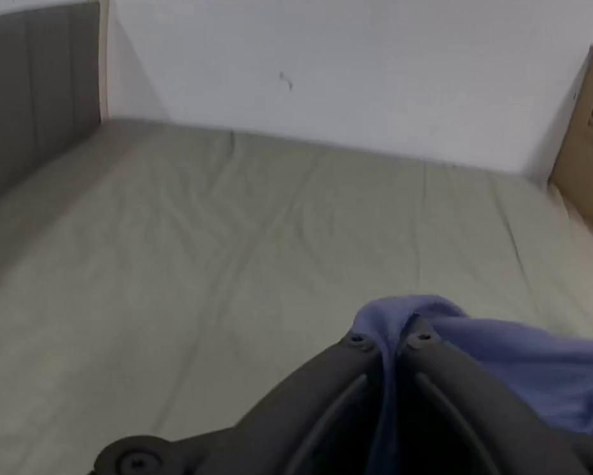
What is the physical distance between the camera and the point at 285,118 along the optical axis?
40.16 inches

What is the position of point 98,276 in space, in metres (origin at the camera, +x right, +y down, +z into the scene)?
(-0.310, 0.070, 0.525)

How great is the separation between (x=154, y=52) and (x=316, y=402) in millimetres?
1122

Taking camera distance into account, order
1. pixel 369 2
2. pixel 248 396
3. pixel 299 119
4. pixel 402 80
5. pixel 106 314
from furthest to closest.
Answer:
pixel 299 119 → pixel 402 80 → pixel 369 2 → pixel 106 314 → pixel 248 396

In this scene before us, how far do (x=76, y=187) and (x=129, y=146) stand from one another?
0.23 metres

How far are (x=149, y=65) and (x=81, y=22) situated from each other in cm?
25.4

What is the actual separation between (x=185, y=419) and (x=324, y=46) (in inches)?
35.47

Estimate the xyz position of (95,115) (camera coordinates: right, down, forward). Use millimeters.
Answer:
(-632, -332, 981)

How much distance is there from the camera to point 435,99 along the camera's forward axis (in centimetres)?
93.3

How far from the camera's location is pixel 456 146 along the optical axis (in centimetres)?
100.7

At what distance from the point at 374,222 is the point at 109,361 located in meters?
0.53

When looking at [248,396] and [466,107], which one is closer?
[248,396]

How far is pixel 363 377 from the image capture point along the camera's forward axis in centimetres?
8.6

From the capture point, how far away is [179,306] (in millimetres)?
504

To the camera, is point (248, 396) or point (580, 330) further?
point (580, 330)

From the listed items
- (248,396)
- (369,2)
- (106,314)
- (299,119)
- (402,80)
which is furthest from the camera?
(299,119)

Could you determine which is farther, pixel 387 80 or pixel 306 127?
pixel 306 127

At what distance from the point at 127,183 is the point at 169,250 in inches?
10.03

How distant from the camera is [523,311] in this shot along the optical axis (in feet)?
1.72

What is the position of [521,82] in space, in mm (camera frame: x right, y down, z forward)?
(665, -455, 863)

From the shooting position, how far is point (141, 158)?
843mm

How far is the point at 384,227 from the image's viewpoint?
706 millimetres

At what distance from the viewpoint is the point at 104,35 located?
0.90m
